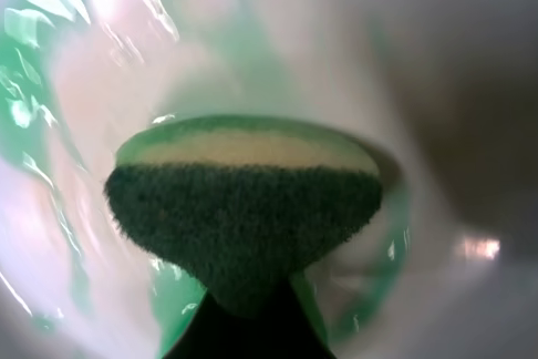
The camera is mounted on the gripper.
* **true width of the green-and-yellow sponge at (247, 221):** 5cm
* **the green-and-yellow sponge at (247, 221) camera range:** 7cm
